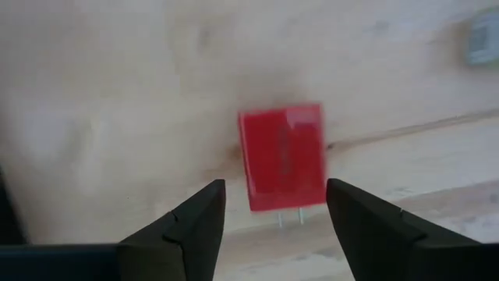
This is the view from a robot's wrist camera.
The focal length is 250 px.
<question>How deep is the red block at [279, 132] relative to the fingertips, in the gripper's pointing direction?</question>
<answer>Approximately 1.3 in.</answer>
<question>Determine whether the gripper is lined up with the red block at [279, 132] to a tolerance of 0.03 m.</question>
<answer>Yes.</answer>
